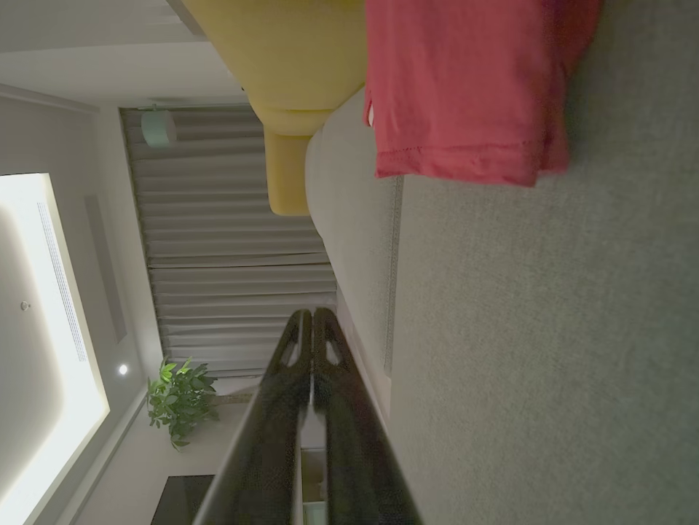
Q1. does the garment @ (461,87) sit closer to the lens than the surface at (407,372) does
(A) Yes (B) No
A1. (A) Yes

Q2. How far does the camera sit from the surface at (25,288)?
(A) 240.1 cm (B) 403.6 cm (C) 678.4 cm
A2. (A) 240.1 cm

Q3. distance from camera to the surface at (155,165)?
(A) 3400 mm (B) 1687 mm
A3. (A) 3400 mm

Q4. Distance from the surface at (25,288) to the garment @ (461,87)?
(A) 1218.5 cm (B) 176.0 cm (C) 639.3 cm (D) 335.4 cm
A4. (D) 335.4 cm

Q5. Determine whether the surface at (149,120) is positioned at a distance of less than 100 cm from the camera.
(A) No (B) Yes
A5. (A) No

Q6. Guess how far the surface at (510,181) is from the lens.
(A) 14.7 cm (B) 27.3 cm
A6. (A) 14.7 cm

